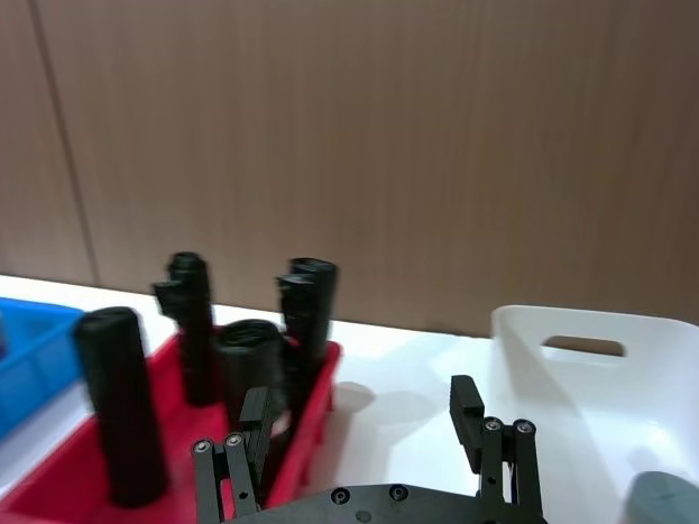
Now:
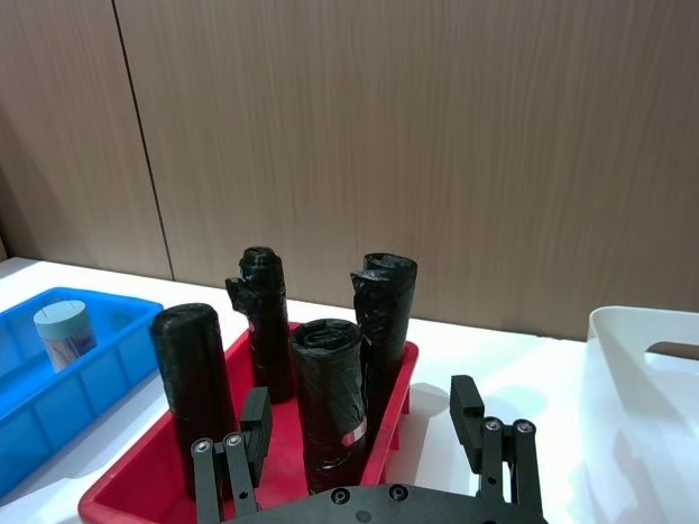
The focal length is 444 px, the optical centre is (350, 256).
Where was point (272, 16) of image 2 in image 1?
[202, 26]
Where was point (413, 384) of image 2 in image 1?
[339, 382]
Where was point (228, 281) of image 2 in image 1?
[154, 285]
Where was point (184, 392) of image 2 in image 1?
[108, 395]
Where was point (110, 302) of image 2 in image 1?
[27, 309]
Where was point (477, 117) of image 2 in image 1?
[397, 132]
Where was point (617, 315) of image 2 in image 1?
[517, 313]
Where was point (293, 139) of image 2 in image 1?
[223, 147]
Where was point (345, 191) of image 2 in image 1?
[274, 198]
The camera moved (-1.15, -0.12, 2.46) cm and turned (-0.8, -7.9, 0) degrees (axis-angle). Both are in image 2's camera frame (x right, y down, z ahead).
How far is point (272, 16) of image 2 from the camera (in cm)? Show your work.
Same point in image 1: (202, 26)
Lens distortion: small
Without the rotation = (202, 26) rotated by (0.8, 7.9, 0) degrees = (267, 26)
Disparity in y = 26 − 16 = 10 px
Pixels from centre = 26 − 256 = -230 px
Depth = (focal length × move down − pixels from centre × move ahead) / disparity = (444 × (-0.12) − (-230) × 2.46) / 10 = (-53.28 − (-565.8)) / 10 = 512.52 / 10 = 51.3 cm
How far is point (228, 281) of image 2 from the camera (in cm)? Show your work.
Same point in image 1: (154, 285)
Lens distortion: small
Without the rotation = (154, 285) rotated by (0.8, 7.9, 0) degrees = (223, 278)
Disparity in x = 223 − 228 = -5 px, too small to triangulate
Depth by eye ≈ 39.7 cm
